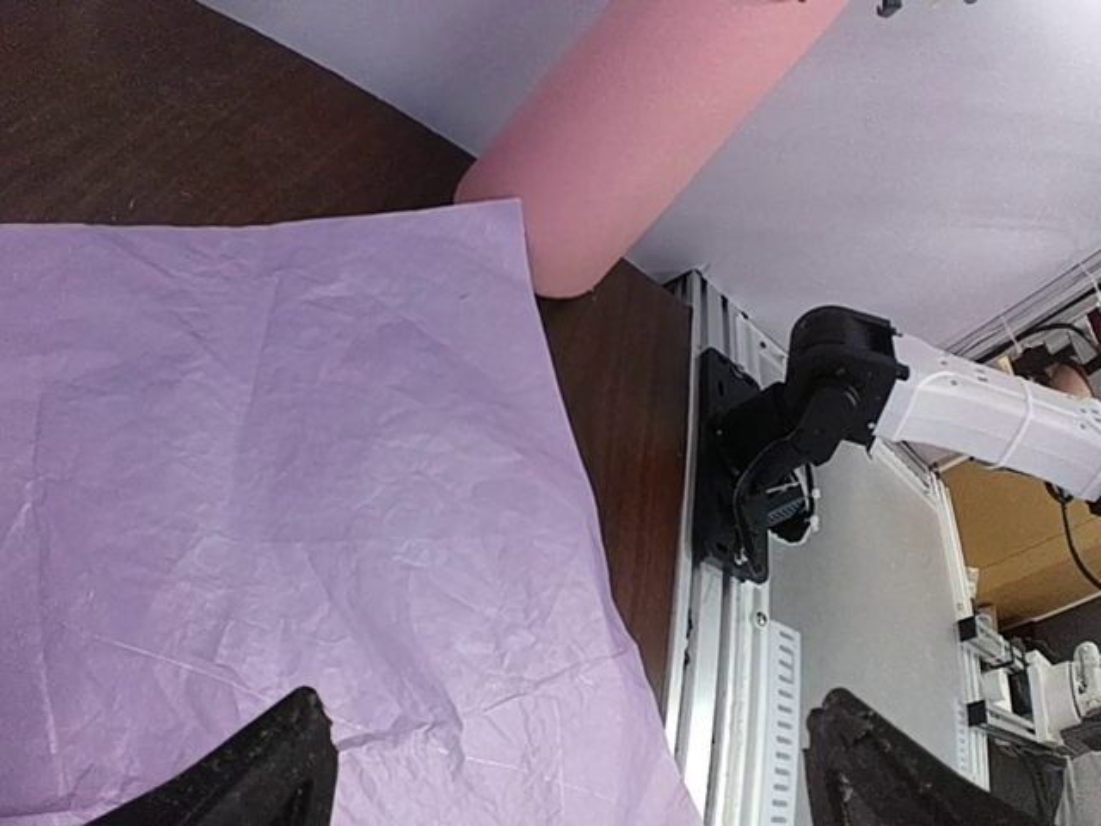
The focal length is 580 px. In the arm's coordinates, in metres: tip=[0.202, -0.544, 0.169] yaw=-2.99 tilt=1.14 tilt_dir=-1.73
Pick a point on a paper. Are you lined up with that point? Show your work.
Paper: at (293, 465)
Spot straight below the gripper: (360, 750)
Gap right in the image ≈ -0.051 m
Gap up in the image ≈ 0.113 m
Image right, in the arm's axes = (cos(yaw), sin(yaw)) = (cos(-2.99), sin(-2.99)) = (-0.989, -0.151)
Image up, in the arm's axes = (-sin(yaw), cos(yaw)) = (0.151, -0.989)
Move = gap right · image right + gap up · image up = -0.051 · (-0.989, -0.151) + 0.113 · (0.151, -0.989) = (0.068, -0.104) m
Target = tip + move = (0.202, -0.544) + (0.068, -0.104) = (0.270, -0.648) m
Length of the move = √(0.068² + (-0.104)²) = 0.124 m
Lined up (within 0.02 m)? 0.124 ≥ 0.02, so no
